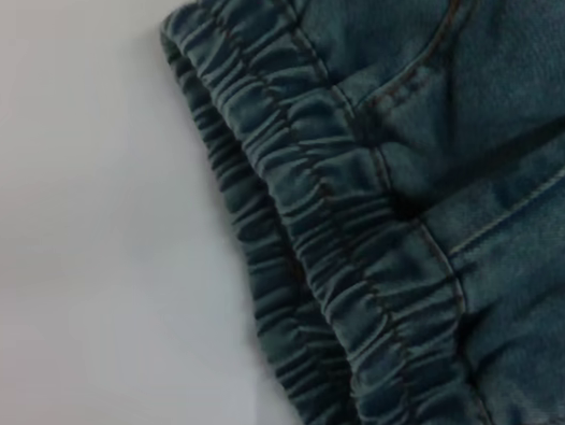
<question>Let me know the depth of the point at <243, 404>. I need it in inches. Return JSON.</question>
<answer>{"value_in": 9.4}</answer>
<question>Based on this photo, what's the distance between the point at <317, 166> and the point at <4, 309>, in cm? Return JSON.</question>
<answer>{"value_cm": 13.1}</answer>
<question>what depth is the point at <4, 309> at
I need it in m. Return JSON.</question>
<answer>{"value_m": 0.251}</answer>
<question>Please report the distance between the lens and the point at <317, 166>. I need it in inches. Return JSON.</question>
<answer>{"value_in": 9.1}</answer>
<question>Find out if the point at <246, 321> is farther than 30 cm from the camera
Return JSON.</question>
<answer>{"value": false}</answer>
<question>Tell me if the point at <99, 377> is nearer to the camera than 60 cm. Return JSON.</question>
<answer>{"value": true}</answer>
